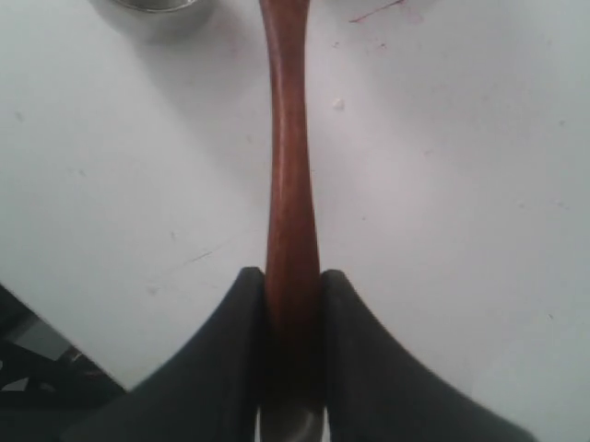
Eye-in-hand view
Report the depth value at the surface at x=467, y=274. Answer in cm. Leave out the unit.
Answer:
37.3
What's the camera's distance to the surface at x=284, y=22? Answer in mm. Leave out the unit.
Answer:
110
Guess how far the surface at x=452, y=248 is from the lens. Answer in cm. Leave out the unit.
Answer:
36.8
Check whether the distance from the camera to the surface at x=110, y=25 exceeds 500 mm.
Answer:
No
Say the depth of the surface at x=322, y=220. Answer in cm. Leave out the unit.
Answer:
33.8
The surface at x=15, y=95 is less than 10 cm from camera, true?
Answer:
No
